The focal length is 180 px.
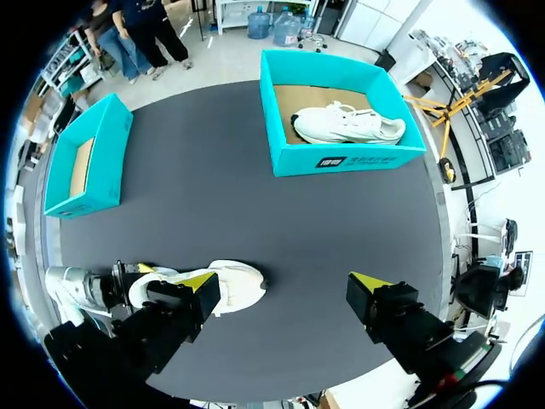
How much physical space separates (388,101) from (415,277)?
549 millimetres

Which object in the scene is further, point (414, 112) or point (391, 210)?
point (414, 112)

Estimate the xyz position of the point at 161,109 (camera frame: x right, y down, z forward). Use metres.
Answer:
(-0.370, -0.302, 0.380)

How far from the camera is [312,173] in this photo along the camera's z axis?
0.409m

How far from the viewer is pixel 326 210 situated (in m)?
0.407

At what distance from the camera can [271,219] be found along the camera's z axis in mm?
386

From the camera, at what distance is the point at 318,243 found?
39.4 centimetres

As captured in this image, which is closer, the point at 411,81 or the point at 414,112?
the point at 414,112

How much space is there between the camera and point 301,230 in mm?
392

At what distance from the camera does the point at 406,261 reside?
0.426 metres

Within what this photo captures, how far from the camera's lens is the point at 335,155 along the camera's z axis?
0.317m

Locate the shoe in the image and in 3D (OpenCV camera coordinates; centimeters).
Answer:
(235, 285), at (-8.7, 13.5, 28.9)

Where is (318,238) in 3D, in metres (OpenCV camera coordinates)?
(0.078, 0.064, 0.396)

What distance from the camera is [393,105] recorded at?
15.03 inches

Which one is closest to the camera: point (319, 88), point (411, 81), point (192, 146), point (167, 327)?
point (167, 327)

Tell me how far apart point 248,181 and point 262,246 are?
0.147 m

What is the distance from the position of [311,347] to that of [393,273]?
30.1 cm

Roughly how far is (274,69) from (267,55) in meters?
0.055
